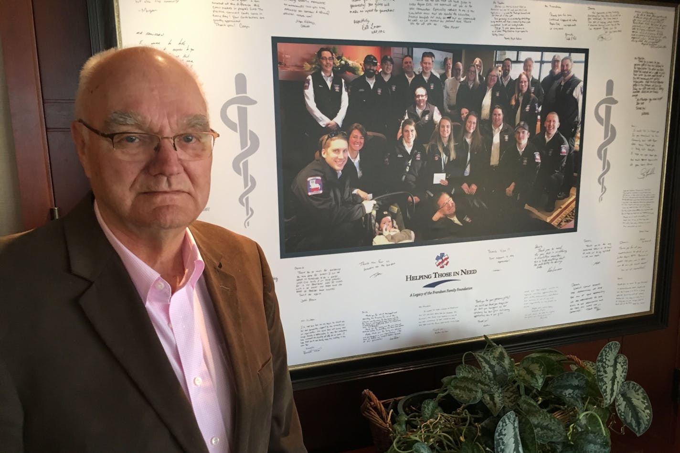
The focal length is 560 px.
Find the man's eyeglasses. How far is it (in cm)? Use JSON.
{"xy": [152, 144], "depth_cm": 63.1}
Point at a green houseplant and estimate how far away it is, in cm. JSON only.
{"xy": [524, 406], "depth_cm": 80.2}
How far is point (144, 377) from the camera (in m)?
0.611
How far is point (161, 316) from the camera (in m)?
0.657
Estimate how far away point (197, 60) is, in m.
0.836
